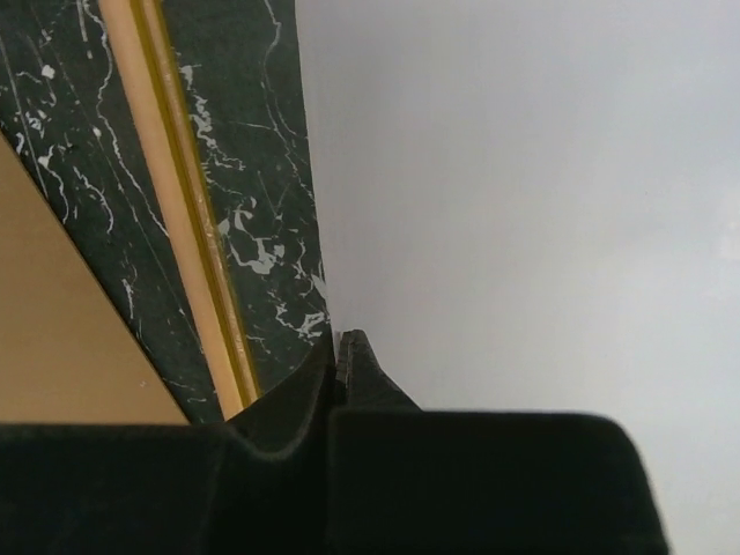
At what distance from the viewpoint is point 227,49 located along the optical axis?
24.4 cm

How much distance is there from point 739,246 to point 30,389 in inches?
17.36

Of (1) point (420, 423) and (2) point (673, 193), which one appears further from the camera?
(2) point (673, 193)

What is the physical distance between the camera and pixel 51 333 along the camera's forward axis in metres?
0.324

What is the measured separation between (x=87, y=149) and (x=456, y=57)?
0.202 metres

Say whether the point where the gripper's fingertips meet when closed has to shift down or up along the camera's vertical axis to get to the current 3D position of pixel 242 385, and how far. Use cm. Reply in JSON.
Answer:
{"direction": "down", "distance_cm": 4.9}

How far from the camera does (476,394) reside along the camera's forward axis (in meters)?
0.279

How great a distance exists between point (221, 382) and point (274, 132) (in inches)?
6.04

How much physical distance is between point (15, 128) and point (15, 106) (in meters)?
0.012

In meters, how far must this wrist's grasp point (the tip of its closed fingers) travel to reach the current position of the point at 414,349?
0.129

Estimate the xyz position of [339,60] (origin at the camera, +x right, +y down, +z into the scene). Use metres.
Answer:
(-0.014, -0.099, 0.230)

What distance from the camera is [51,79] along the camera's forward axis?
0.259m

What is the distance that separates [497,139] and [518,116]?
0.013 m

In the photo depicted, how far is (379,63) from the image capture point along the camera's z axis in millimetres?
228

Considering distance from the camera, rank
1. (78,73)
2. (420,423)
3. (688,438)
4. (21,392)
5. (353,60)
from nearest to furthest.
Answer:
(420,423) → (353,60) → (78,73) → (688,438) → (21,392)

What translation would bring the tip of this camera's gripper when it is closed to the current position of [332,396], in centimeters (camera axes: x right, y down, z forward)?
(0.1, 0.4, -5.3)

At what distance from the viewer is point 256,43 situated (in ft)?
0.791

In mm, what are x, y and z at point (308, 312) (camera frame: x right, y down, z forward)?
(-37, 21, 300)

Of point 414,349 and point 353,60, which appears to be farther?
point 414,349

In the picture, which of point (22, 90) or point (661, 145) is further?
point (22, 90)

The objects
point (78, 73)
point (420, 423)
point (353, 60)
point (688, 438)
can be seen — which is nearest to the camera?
point (420, 423)

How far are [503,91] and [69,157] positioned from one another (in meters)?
0.233

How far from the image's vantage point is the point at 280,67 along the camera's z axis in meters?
0.245

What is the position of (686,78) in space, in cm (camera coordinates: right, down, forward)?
(13.9, -8.7, 21.9)

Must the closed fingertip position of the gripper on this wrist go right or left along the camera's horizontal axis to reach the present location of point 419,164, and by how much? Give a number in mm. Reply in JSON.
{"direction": "right", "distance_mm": 32}

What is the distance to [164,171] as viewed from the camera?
0.834 feet

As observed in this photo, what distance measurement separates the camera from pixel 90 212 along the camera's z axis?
0.947ft
